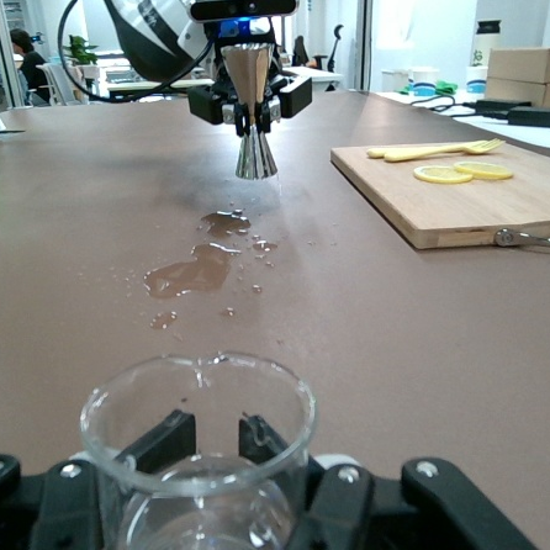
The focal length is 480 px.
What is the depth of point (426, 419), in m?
0.199
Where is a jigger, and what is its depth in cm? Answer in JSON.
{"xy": [246, 59], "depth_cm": 41.3}
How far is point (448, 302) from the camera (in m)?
0.288
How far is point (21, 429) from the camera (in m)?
0.202
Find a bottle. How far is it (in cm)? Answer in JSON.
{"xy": [487, 37], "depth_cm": 139.8}
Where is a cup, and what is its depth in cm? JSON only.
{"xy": [196, 442], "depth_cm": 15.9}
